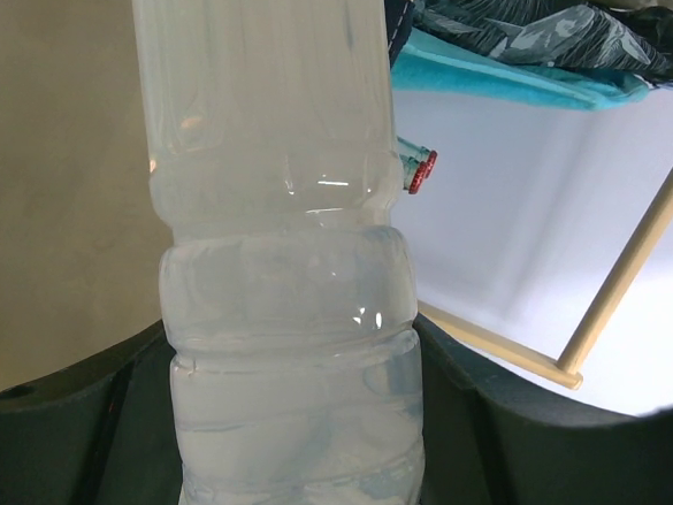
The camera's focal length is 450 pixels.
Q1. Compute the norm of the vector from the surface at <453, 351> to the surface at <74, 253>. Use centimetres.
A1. Estimated: 17 centimetres.

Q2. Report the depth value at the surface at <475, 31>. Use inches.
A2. It's 15 inches away.

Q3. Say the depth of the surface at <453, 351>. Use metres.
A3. About 0.10 metres from the camera.

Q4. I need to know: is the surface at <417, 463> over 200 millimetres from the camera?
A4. no

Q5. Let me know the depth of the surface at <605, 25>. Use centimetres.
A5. I'd estimate 36 centimetres.

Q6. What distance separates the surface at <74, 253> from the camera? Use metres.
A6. The depth is 0.19 metres.

